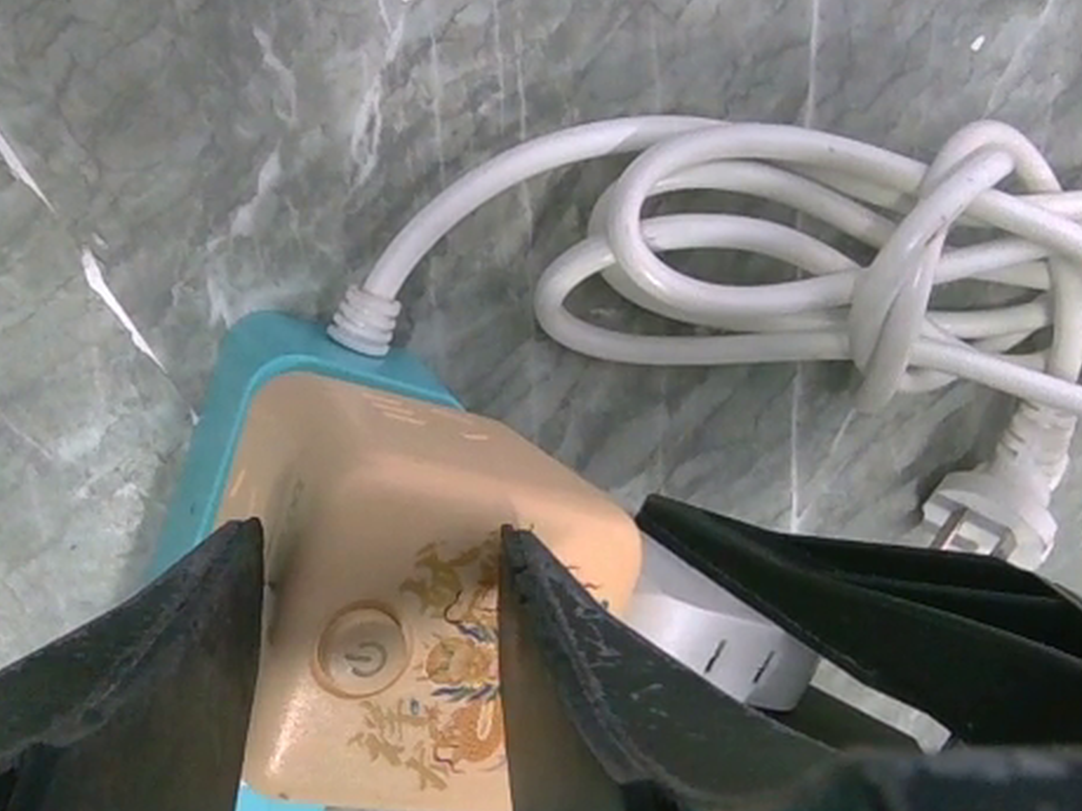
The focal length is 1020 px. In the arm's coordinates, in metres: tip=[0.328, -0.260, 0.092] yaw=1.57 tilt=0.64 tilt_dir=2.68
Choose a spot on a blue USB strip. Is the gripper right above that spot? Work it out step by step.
Blue USB strip: at (271, 346)
Where the gripper would land: (376, 543)
Gap right in the image ≈ -0.003 m
Gap up in the image ≈ 0.013 m
Image right, in the arm's axes = (cos(yaw), sin(yaw)) = (cos(1.57), sin(1.57)) = (0.001, 1.000)
Image up, in the arm's axes = (-sin(yaw), cos(yaw)) = (-1.000, 0.001)
Move = gap right * image right + gap up * image up = -0.003 * (0.001, 1.000) + 0.013 * (-1.000, 0.001) = (-0.013, -0.003) m
Goal = tip + move = (0.328, -0.260) + (-0.013, -0.003) = (0.315, -0.263) m
Distance to move = sqrt((-0.013)^2 + (-0.003)^2) = 0.013 m
Lined up (within 0.02 m)? 0.013 < 0.02, so yes
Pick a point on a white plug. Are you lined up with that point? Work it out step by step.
White plug: at (695, 619)
Where the gripper would land: (376, 543)
Gap right in the image ≈ 0.057 m
Gap up in the image ≈ -0.023 m
Image right, in the arm's axes = (cos(yaw), sin(yaw)) = (cos(1.57), sin(1.57)) = (0.001, 1.000)
Image up, in the arm's axes = (-sin(yaw), cos(yaw)) = (-1.000, 0.001)
Move = gap right * image right + gap up * image up = 0.057 * (0.001, 1.000) + (-0.023) * (-1.000, 0.001) = (0.023, 0.057) m
Goal = tip + move = (0.328, -0.260) + (0.023, 0.057) = (0.351, -0.203) m
Distance to move = sqrt(0.023^2 + 0.057^2) = 0.061 m
Lined up (within 0.02 m)? 0.061 >= 0.02, so no
